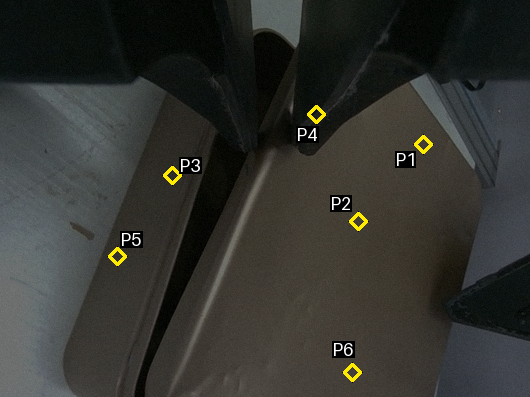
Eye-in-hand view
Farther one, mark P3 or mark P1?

mark P1

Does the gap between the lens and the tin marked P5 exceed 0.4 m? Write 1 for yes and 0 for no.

0

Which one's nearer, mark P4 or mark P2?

mark P4

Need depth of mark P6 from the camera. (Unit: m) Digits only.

0.178

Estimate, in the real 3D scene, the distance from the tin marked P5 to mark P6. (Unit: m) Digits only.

0.115

